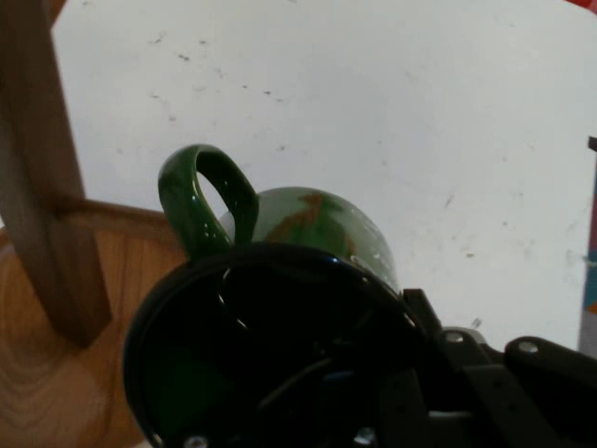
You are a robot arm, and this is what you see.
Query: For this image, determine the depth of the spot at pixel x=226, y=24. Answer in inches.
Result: 19.3 in
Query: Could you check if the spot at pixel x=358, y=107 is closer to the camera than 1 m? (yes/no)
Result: yes
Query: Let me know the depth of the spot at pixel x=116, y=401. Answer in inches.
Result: 11.7 in
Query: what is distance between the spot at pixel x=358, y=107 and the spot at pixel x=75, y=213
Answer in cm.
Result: 31.1 cm
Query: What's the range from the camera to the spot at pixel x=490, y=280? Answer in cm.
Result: 39.8 cm
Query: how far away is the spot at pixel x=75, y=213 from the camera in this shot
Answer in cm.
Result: 19.5 cm
